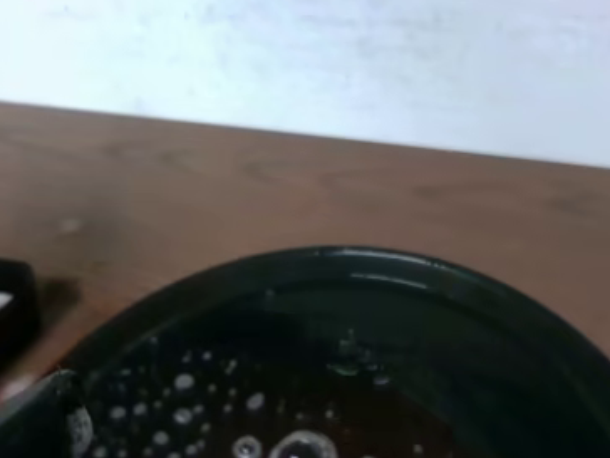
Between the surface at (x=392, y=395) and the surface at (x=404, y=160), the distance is 0.34 m.
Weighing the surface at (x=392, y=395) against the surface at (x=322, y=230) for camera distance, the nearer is the surface at (x=392, y=395).
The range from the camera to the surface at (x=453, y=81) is 0.57 m.
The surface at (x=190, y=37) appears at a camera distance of 0.67 m.
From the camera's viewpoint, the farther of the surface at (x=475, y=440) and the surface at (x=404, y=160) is the surface at (x=404, y=160).
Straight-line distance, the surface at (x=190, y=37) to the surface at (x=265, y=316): 0.42 m.
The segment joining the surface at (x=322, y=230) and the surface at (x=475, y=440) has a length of 0.25 m.
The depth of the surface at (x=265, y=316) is 0.40 m.
